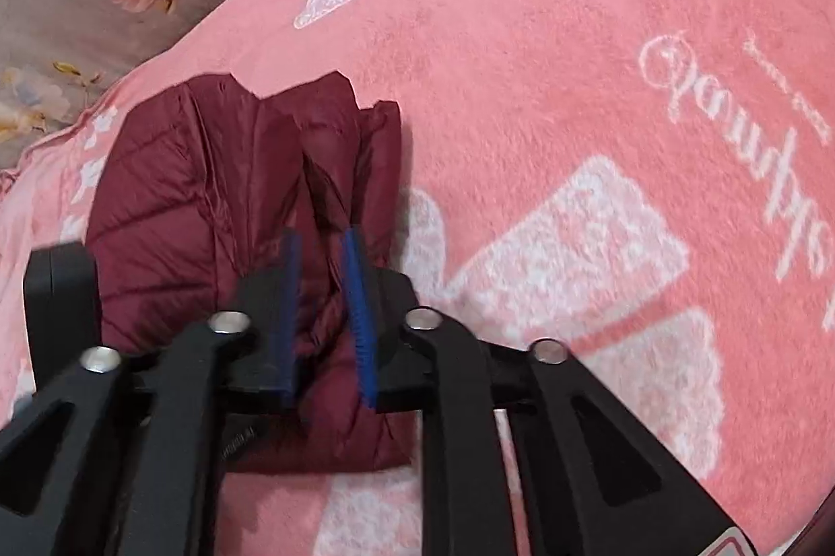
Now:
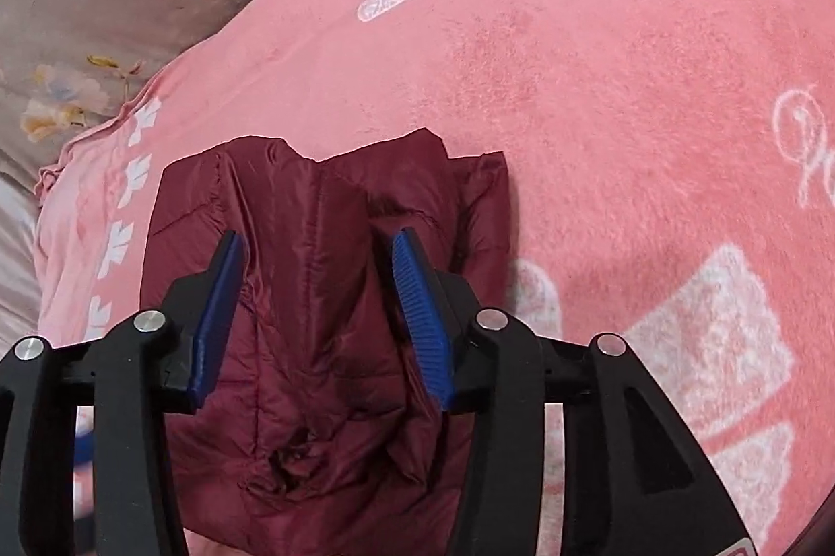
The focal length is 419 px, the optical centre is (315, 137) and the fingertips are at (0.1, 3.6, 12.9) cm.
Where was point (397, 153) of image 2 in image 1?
[315, 87]
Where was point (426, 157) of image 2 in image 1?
[337, 90]
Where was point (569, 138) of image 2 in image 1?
[453, 93]
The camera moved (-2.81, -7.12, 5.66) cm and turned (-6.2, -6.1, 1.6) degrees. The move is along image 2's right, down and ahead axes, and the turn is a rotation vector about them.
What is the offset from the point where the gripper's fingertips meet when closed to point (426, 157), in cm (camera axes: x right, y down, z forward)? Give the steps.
In image 1: (337, 90)
Lens distortion: small
Without the rotation = (337, 90) rotated by (6.2, 6.1, -1.6) degrees = (381, 41)
Shift in y = 41 − 157 = -116 px
Pixels from centre = 41 − 137 = -96 px
Depth = (focal length × move down − pixels from centre × move ahead) / shift = (419 × (-7.12) − (-96) × 5.66) / (-116) = (-2983.28 − (-543.36)) / (-116) = -2439.92 / (-116) = 21.0 cm
Right of the camera = (x − centre x) × depth / focal length = (426 − 315) × 21.0 / 419 = 5.6 cm
Down from the camera = (y − centre y) × depth / focal length = (157 − 137) × 21.0 / 419 = 1.0 cm
Offset = (right, down, depth) − fingertips = (5.6, 1.0, 21.0) − (0.1, 3.6, 12.9) = (5.5, -2.6, 8.1) cm
If I closed now, would that point be between the fingertips? no
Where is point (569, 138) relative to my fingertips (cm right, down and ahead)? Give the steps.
In image 1: (453, 93)
Lens distortion: significant, but it mostly cancels in the depth
Without the rotation = (453, 93) rotated by (6.2, 6.1, -1.6) degrees = (506, 39)
Shift in y = 39 − 138 = -99 px
Pixels from centre = 39 − 137 = -98 px
Depth = (focal length × move down − pixels from centre × move ahead) / shift = (419 × (-7.12) − (-98) × 5.66) / (-99) = (-2983.28 − (-554.68)) / (-99) = -2428.6 / (-99) = 24.5 cm
Right of the camera ≈ 17.2 cm
Down from the camera ≈ 0.0 cm
Offset = (right, down, depth) − fingertips = (17.2, 0.0, 24.5) − (0.1, 3.6, 12.9) = (17.1, -3.6, 11.6) cm
If I closed now, would that point be between the fingertips? no
